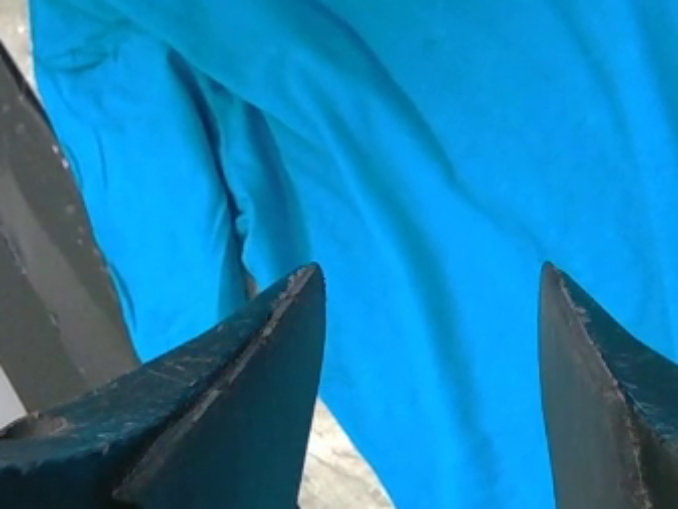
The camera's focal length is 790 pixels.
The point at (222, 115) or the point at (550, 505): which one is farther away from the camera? the point at (222, 115)
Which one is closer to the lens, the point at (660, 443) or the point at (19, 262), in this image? the point at (660, 443)
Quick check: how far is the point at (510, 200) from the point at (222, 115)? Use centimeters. 14.6 cm
